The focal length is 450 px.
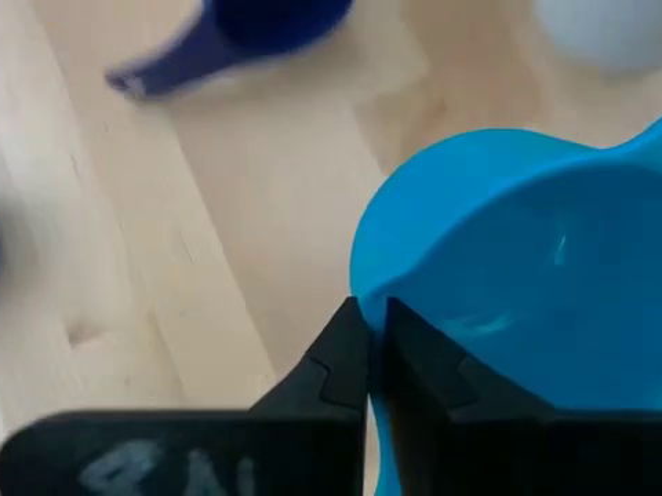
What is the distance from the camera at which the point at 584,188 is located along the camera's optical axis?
12.1 cm

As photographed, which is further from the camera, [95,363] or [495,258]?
[95,363]

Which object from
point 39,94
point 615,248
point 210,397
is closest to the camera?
point 615,248

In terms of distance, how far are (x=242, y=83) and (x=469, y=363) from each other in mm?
220

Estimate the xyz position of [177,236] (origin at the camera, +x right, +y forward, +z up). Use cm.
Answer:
(-8.2, 24.0, 0.6)

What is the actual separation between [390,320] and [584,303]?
7.9cm

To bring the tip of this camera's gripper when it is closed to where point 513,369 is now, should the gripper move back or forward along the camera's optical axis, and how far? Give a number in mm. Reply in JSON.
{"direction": "forward", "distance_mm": 30}

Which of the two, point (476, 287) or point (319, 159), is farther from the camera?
point (319, 159)

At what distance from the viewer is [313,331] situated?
0.757 feet

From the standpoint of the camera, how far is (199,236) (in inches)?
9.44

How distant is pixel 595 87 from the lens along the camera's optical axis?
0.237 meters

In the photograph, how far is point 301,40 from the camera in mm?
245

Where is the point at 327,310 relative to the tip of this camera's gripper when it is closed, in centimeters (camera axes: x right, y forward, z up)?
(-1.2, 12.2, -1.4)

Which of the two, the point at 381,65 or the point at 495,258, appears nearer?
the point at 495,258

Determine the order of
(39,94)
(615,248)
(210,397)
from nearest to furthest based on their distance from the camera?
1. (615,248)
2. (210,397)
3. (39,94)

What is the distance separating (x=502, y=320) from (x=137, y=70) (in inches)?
8.00

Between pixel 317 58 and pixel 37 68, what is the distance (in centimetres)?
16.2

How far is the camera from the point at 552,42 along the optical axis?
24.0 centimetres

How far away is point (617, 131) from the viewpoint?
234 millimetres

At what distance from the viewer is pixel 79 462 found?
3.4 centimetres

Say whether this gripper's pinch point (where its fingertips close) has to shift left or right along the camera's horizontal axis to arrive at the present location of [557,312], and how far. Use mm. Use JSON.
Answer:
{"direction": "right", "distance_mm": 60}

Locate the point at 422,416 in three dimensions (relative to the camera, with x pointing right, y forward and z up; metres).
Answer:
(0.014, 0.070, -0.026)

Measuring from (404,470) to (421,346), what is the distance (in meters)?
0.023

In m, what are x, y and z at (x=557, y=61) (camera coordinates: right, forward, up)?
(0.122, 0.240, 0.101)

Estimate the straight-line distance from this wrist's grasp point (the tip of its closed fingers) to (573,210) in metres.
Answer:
0.067

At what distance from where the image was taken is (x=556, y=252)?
0.133 m
